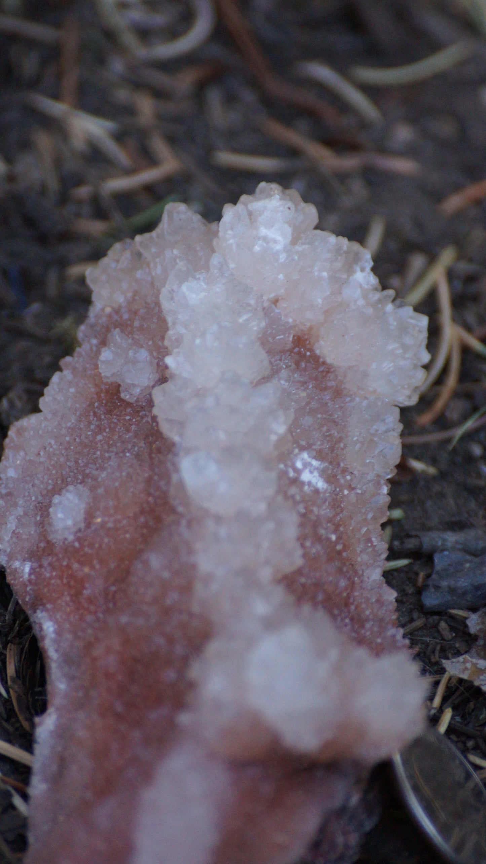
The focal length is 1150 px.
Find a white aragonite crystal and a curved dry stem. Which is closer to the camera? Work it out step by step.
White aragonite crystal: pixel (68, 512), depth ≈ 12.4 cm
Curved dry stem: pixel (444, 331), depth ≈ 15.8 cm
Compare the depths: 12.4 < 15.8
Closer to the camera: white aragonite crystal
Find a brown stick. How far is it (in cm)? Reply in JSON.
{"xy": [331, 157], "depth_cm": 18.1}
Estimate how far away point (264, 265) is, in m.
0.127
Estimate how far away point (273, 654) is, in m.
0.107
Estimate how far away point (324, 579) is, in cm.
12.0
